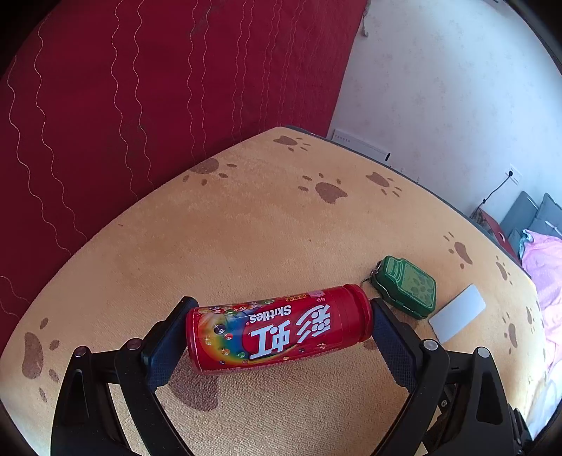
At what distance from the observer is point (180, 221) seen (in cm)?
18.0

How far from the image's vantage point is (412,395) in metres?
0.043

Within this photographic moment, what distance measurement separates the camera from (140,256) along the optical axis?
0.148 m

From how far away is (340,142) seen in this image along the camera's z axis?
1329 mm

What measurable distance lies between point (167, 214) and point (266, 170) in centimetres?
13.5

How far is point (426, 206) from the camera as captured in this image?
0.292 metres

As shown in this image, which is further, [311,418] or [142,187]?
[142,187]

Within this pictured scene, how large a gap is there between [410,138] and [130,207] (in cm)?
146.8

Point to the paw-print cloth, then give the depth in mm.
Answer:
[246,227], 190 mm

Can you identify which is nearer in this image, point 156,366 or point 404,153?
point 156,366

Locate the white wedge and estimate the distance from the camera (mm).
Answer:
[456,312], 140 mm

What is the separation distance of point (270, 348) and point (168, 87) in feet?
0.819

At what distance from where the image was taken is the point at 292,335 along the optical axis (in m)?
0.088

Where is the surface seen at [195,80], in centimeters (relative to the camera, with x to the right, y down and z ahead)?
(-10.3, -18.9, 19.2)

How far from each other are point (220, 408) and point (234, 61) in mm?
382

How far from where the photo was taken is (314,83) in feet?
1.970

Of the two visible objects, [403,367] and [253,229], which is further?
[253,229]

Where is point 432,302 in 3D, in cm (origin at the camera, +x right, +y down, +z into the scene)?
(12.9, 5.5, 14.6)

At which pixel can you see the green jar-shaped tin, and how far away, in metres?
[407, 286], 0.152 metres

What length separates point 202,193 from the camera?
0.211 metres
